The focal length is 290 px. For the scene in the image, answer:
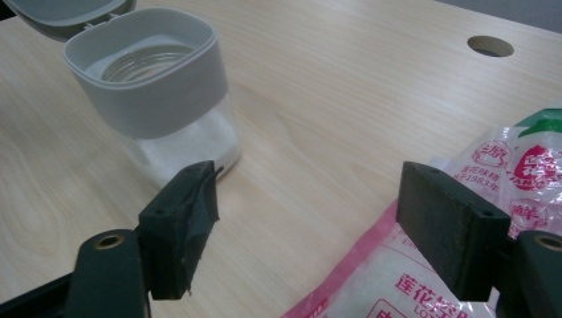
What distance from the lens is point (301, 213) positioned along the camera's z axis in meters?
0.205

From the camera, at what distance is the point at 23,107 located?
0.286 m

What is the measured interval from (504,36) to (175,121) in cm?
40.3

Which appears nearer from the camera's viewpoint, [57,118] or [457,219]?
[457,219]

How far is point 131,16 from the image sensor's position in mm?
178

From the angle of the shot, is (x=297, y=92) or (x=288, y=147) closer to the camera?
(x=288, y=147)

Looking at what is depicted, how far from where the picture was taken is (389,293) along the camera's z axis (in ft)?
0.405

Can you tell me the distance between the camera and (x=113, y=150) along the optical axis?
9.75 inches

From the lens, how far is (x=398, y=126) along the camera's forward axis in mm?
256

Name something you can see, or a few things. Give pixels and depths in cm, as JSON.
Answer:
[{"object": "container", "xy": [159, 85], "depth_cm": 14.2}, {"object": "bag", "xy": [529, 172], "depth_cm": 15.2}]

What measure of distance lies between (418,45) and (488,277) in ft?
1.104

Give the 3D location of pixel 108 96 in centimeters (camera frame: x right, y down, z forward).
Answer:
(-8.6, -3.1, 14.2)

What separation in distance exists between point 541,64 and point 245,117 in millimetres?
325

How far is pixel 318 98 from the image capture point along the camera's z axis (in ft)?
0.929

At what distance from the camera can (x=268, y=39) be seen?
0.357m

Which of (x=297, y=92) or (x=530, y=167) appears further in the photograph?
(x=297, y=92)

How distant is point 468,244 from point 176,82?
13.9cm

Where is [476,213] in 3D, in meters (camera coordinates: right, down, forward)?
(0.045, 0.013, 0.065)
